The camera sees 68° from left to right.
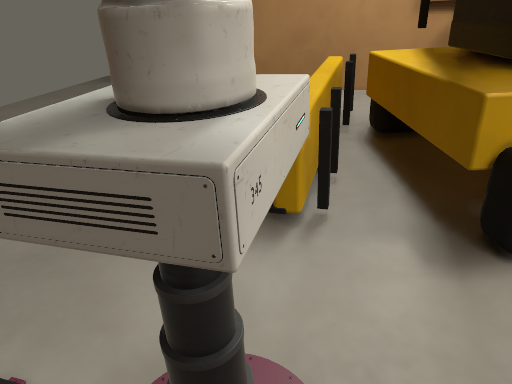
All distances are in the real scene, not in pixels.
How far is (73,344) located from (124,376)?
0.892 ft

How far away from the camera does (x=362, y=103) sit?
14.256 ft

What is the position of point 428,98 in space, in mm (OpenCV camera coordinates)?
(933, -506, 2060)

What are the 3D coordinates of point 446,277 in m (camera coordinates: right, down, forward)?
(0.807, 0.362, 1.615)

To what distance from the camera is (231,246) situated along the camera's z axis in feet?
1.007

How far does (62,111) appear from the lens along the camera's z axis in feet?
1.475

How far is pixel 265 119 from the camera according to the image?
0.377 m

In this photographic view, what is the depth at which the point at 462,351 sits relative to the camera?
4.193ft

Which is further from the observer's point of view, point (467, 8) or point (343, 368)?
point (467, 8)

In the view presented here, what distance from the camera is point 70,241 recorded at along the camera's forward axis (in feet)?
1.167

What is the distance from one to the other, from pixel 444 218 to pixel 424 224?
0.447ft

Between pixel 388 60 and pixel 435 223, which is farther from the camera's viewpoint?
pixel 388 60

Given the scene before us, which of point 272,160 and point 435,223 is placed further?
point 435,223

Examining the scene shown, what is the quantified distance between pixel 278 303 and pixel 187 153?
132.4 cm

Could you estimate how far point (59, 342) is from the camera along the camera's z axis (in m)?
1.401

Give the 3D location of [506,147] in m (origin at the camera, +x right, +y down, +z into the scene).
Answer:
(1.100, -0.195, 1.673)

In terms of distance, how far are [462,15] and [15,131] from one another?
9.376 feet

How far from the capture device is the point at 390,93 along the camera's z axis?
8.557ft

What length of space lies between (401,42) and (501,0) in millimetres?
2649

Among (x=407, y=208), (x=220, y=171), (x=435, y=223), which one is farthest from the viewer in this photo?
(x=407, y=208)

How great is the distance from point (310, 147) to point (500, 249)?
1.050m

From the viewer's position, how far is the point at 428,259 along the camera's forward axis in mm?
1730

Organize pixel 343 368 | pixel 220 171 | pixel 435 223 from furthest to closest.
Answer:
pixel 435 223
pixel 343 368
pixel 220 171
